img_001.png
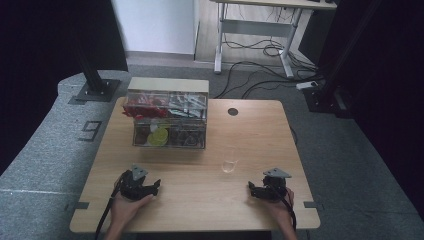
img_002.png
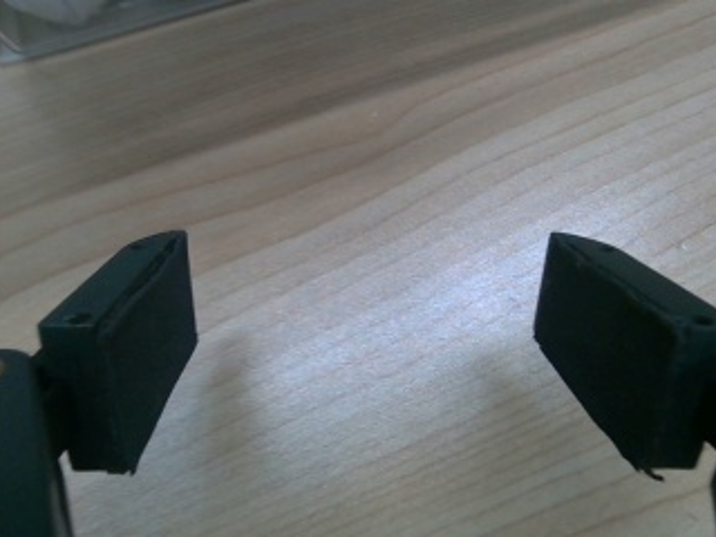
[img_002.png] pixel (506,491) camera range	4.1 inches
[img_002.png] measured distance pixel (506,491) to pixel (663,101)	5.1 inches
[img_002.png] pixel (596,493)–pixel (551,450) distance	0.5 inches
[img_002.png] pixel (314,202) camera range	5.4 inches
